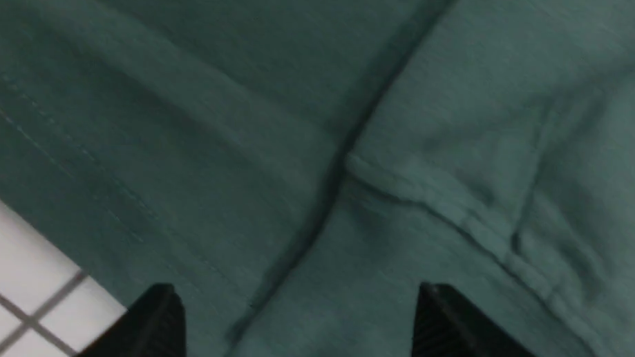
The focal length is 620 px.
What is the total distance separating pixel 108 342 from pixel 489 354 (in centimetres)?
5.5

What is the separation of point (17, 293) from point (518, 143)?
110 mm

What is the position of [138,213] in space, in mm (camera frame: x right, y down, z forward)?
(-37, 7, 128)

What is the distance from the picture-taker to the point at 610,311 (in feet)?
0.469

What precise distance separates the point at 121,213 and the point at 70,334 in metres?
0.031

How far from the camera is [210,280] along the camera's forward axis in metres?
0.134

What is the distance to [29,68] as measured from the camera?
120 mm

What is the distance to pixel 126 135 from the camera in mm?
124

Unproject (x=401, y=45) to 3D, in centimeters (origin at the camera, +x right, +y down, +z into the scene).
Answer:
(1.6, -2.6, 12.2)

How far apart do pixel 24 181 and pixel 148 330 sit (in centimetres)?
4.9

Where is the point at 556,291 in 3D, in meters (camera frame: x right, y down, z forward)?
(0.052, 0.025, 0.140)

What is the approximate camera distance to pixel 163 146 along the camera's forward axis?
0.410ft

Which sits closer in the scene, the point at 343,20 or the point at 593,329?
the point at 343,20

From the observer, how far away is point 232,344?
141 millimetres

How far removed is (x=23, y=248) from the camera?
4.99 inches

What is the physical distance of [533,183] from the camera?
0.136 meters

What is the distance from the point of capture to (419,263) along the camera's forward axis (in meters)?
0.135

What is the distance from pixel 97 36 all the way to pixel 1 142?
1.13 inches

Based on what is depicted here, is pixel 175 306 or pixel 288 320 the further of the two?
pixel 288 320

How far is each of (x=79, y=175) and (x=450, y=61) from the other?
0.253 ft

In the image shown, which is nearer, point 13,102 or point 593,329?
point 13,102
